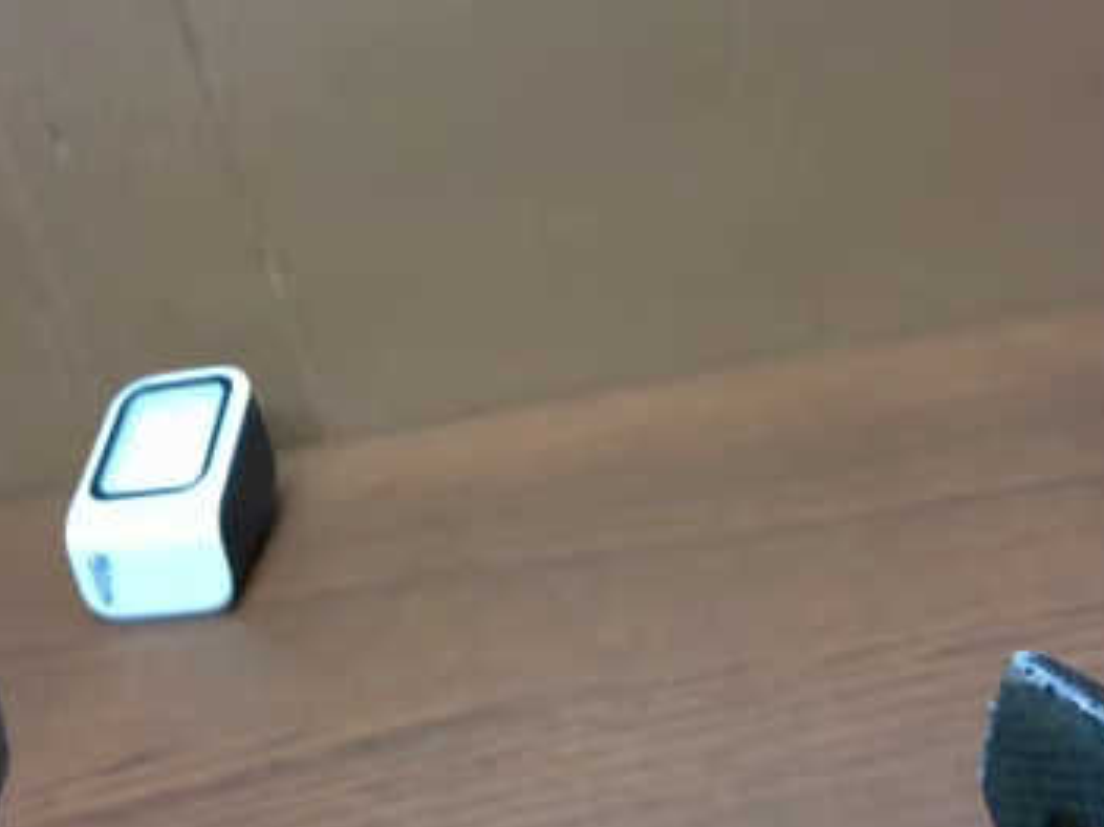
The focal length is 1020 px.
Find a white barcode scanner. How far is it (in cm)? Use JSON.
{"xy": [171, 507], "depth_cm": 52.7}
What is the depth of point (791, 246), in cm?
62.4
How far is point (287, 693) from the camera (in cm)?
47.3
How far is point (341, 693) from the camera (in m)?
0.465
